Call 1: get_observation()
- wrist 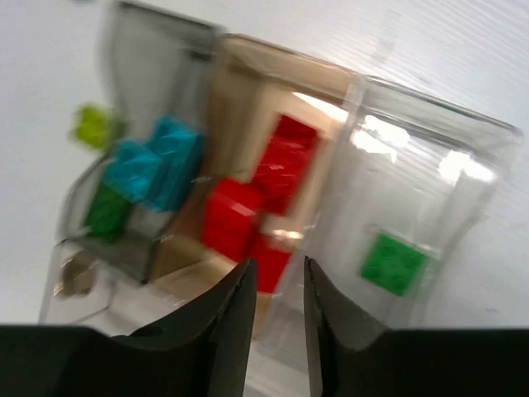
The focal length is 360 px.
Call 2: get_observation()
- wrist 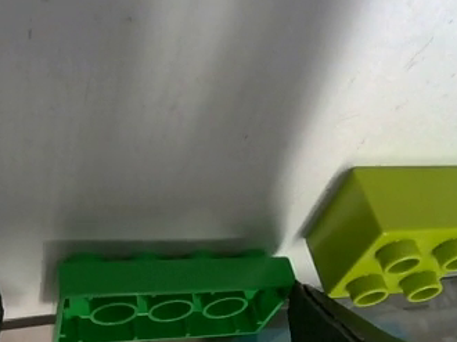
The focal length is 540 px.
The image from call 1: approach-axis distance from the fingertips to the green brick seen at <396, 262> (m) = 0.04
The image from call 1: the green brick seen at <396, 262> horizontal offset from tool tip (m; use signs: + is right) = 0.07
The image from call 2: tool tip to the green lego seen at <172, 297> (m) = 0.01
